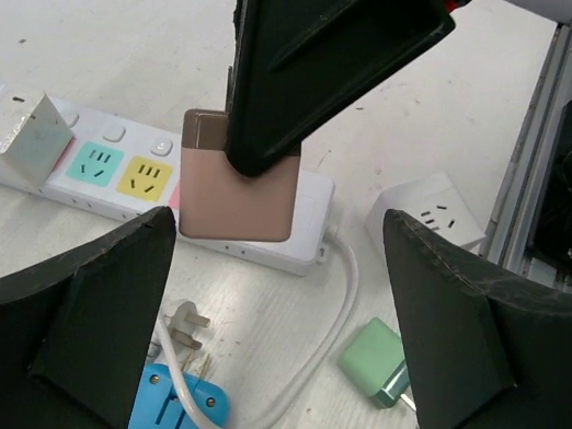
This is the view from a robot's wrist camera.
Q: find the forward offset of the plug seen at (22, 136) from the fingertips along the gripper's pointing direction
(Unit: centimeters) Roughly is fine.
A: around 12 centimeters
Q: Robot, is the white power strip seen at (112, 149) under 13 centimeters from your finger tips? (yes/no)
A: no
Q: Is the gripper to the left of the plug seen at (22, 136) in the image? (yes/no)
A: no
